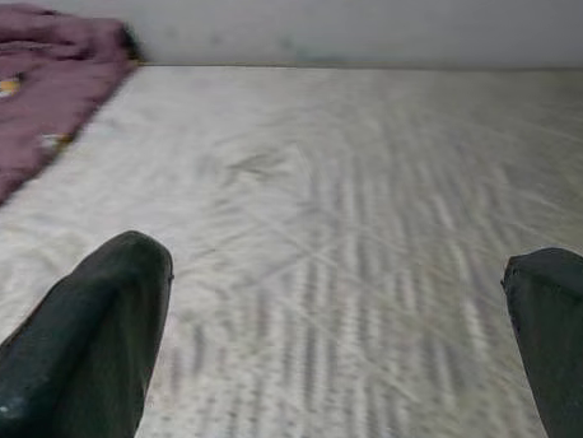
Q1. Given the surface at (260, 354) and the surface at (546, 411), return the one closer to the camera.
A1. The surface at (546, 411).

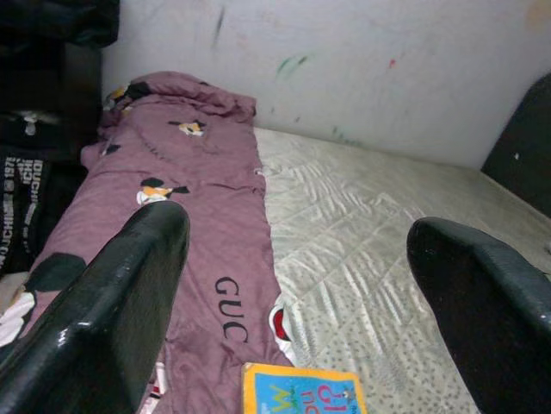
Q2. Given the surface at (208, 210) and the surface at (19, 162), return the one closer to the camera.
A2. The surface at (208, 210).

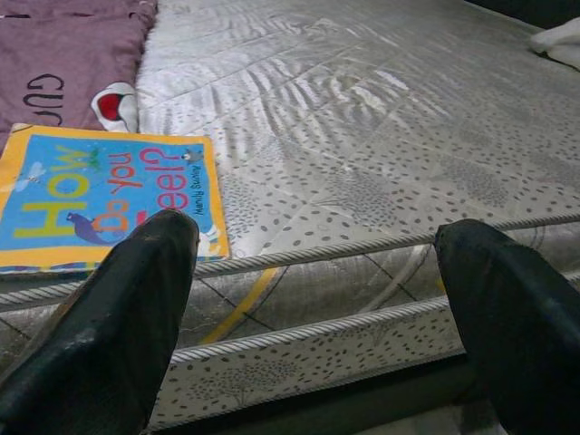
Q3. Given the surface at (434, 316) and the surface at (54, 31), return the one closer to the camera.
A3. The surface at (434, 316).

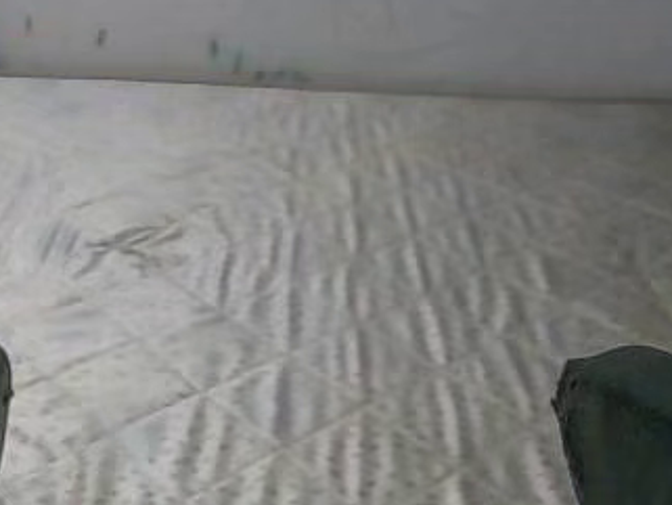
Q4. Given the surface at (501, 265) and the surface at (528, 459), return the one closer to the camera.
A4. The surface at (528, 459).

